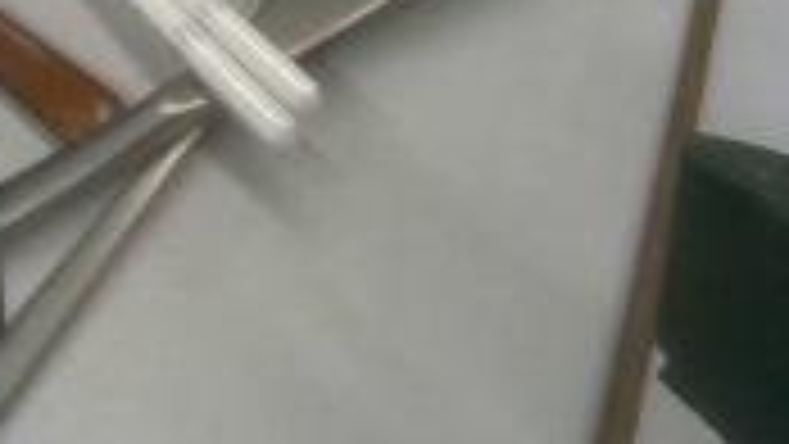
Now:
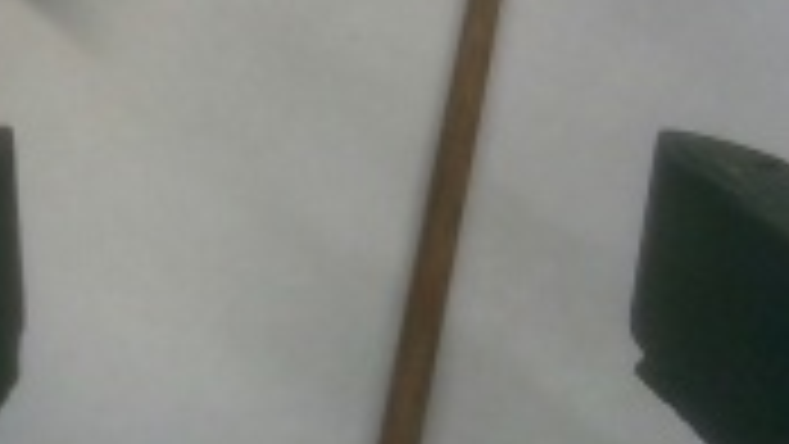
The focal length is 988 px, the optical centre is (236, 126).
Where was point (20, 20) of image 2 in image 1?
[241, 206]
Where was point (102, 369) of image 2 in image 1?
out of view
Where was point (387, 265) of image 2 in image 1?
out of view
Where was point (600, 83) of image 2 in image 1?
hidden
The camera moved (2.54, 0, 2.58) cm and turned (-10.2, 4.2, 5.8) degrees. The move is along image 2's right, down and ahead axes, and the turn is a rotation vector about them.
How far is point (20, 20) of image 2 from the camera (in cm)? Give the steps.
Same point in image 1: (241, 206)
Lens distortion: small
With the camera's turn undone = (241, 206) rotated by (10.2, -4.2, -5.8) degrees = (168, 33)
Disparity in x = 168 - 20 = 148 px
Pixels from centre = 168 - 236 = -68 px
Depth = (focal length × move right - pixels from centre × move ahead) / disparity = (988 × 2.54 - (-68) × 2.58) / 148 = (2509.52 - (-175.44)) / 148 = 2684.96 / 148 = 18.1 cm
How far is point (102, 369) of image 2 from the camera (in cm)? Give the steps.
Same point in image 1: out of view, so can't triangulate
Depth by eye ≈ 16.4 cm
